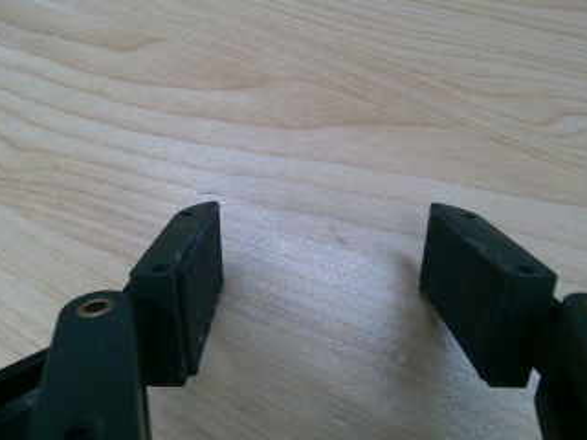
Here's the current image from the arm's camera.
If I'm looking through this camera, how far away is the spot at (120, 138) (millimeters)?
~134 mm
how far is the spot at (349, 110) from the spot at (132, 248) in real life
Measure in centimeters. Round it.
~8 cm
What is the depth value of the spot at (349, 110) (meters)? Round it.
~0.14 m
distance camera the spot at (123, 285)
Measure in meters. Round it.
~0.11 m
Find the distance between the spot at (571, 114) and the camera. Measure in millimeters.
~140 mm
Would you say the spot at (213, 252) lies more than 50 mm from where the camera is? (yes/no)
yes
